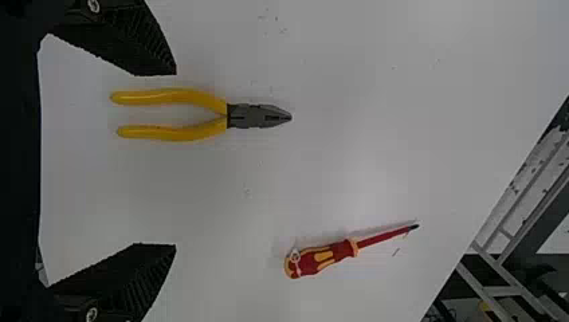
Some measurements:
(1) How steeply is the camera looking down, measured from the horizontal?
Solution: 58°
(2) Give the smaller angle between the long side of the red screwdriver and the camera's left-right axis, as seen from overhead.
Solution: 4°
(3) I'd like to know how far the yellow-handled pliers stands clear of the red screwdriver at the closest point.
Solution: 17.9 centimetres
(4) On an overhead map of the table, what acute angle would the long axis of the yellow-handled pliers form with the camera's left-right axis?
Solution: 5°
